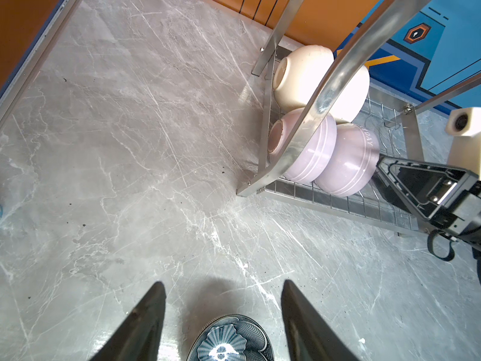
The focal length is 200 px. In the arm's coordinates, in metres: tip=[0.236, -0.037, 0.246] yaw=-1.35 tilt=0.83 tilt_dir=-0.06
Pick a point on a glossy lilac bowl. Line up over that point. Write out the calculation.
Glossy lilac bowl: at (346, 174)
Spot straight below the gripper: (180, 262)
Gap right in the picture ≈ 0.217 m
Gap up in the picture ≈ 0.112 m
Picture right, in the arm's axes = (cos(yaw), sin(yaw)) = (cos(-1.35), sin(-1.35)) = (0.219, -0.976)
Picture up, in the arm's axes = (-sin(yaw), cos(yaw)) = (0.976, 0.219)
Move = gap right × picture right + gap up × picture up = 0.217 × (0.219, -0.976) + 0.112 × (0.976, 0.219) = (0.157, -0.187) m
Goal = tip + move = (0.236, -0.037) + (0.157, -0.187) = (0.393, -0.224) m
Distance to move = √(0.157² + (-0.187)²) = 0.244 m
Lined up before moving (within 0.02 m)? 0.244 ≥ 0.02, so no
